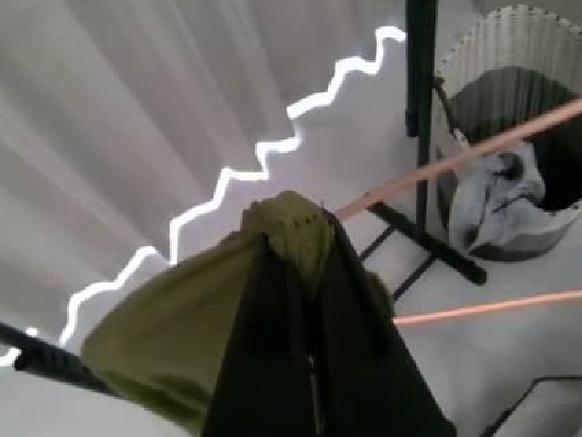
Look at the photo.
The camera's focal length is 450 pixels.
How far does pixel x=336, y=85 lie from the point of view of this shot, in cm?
165.9
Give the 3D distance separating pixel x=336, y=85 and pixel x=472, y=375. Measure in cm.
107.8
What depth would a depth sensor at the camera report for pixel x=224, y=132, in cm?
139.3
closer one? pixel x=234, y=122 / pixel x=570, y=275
pixel x=570, y=275
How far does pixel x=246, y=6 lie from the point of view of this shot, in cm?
118.8
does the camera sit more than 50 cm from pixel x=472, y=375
Yep.
